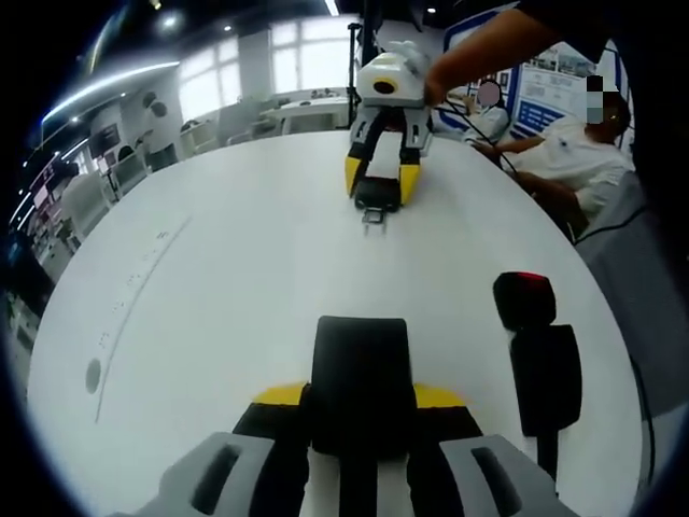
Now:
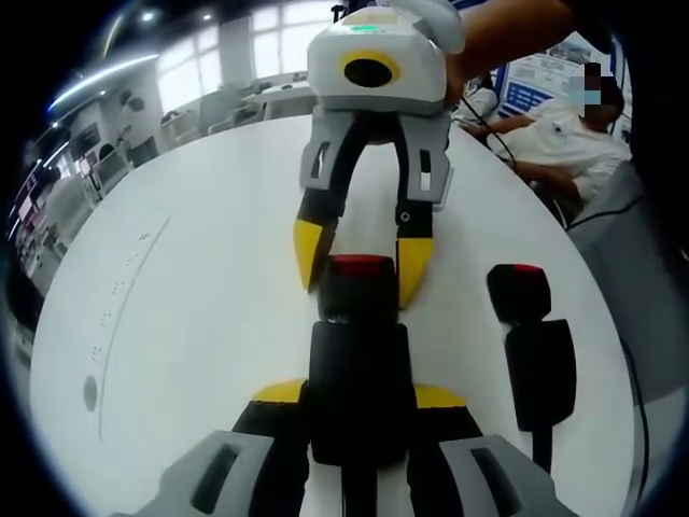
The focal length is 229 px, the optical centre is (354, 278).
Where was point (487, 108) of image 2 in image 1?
[497, 126]
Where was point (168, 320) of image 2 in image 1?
[183, 312]
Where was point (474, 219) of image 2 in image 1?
[482, 232]
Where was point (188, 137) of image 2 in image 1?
[207, 147]
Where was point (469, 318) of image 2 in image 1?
[475, 323]
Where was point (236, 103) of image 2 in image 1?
[255, 117]
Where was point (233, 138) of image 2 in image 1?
[252, 149]
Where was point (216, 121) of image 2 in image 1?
[235, 133]
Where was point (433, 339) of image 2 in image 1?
[439, 342]
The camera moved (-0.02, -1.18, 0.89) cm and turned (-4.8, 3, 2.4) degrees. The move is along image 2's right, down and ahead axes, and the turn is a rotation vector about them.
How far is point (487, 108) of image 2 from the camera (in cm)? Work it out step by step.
Same point in image 1: (497, 126)
Lens distortion: too large to triangulate
Depth ≈ 112.4 cm
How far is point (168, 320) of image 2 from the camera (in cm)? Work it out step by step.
Same point in image 1: (183, 312)
Lens distortion: too large to triangulate
Depth ≈ 14.5 cm
